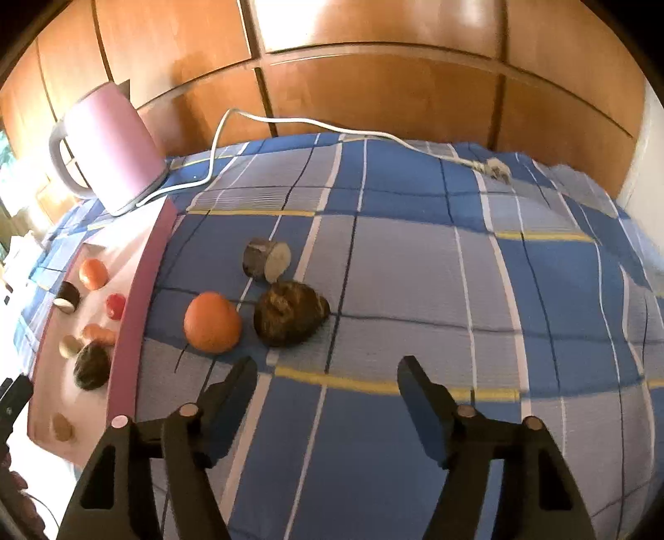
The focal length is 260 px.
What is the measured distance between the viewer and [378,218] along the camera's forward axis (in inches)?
8.86

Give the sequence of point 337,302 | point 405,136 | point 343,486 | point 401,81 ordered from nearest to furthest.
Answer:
point 343,486, point 337,302, point 401,81, point 405,136

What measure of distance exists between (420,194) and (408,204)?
2.7 centimetres

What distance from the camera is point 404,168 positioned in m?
0.256

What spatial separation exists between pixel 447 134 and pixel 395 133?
0.088 meters

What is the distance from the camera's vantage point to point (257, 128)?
1.243 ft

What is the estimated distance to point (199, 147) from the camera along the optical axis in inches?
16.53

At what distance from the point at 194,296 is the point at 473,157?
1.282 ft

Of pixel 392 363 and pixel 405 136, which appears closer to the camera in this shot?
pixel 392 363

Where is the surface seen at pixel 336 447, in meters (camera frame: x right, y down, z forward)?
(0.005, 0.085, 0.119)

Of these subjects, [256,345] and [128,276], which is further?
[128,276]

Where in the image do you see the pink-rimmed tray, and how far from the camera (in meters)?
[137, 299], 0.169 meters

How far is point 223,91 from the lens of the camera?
0.321 meters

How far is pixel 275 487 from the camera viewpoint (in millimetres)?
106

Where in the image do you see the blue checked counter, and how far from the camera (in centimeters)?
[415,270], 18.7 centimeters

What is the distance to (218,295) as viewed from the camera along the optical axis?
0.151 metres

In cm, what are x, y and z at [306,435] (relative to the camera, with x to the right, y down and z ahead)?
(-1.1, 8.0, 12.5)

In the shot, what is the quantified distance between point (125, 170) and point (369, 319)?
42.6cm

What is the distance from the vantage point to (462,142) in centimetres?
32.4
